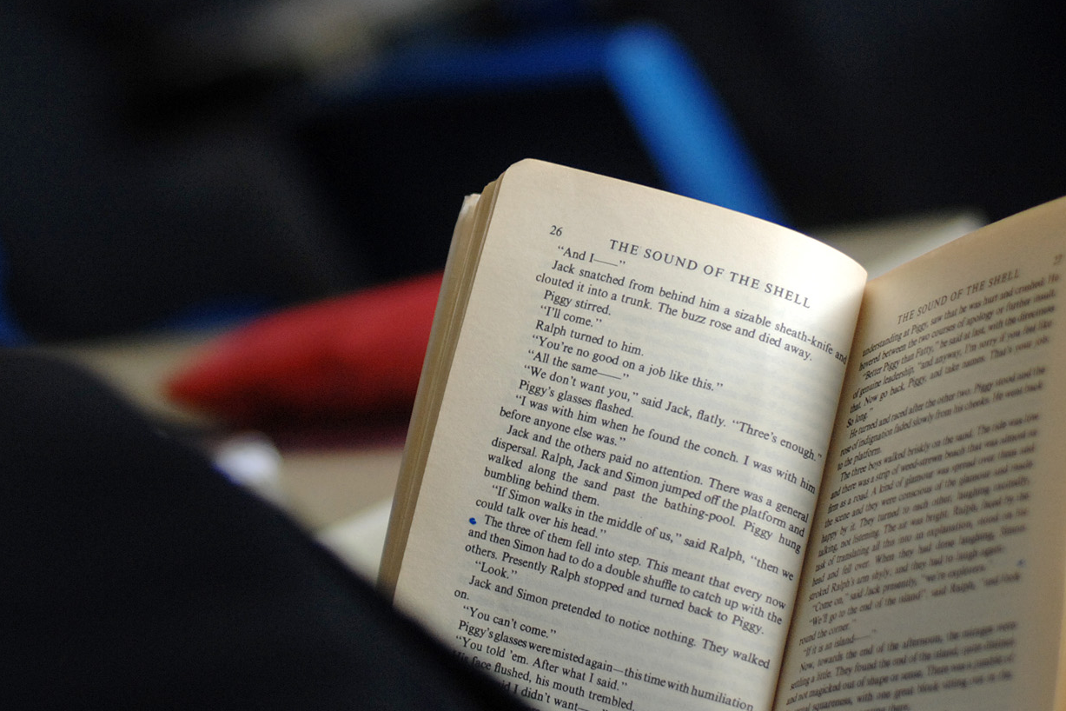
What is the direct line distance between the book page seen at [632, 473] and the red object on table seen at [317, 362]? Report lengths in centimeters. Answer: 34.3 cm
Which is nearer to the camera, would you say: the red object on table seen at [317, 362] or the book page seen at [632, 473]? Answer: the book page
